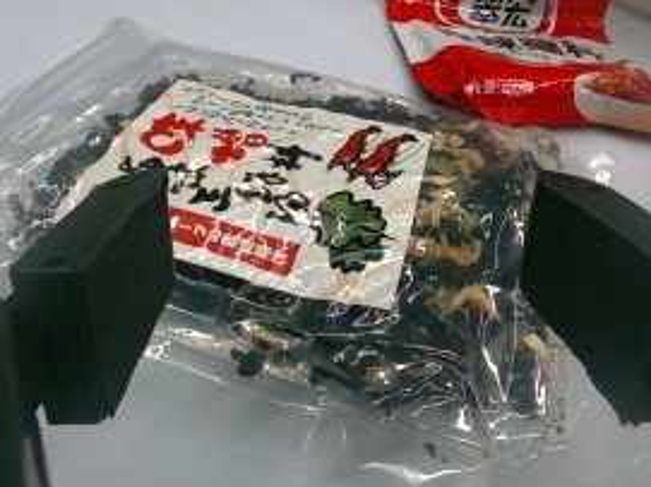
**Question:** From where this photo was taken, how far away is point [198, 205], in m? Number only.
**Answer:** 0.186

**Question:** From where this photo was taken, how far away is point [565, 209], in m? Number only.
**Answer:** 0.095

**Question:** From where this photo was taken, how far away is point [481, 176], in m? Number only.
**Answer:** 0.212

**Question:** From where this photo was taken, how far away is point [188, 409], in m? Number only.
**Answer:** 0.157

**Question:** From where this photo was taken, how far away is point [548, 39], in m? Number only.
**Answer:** 0.344

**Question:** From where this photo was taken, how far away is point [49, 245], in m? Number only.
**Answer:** 0.076

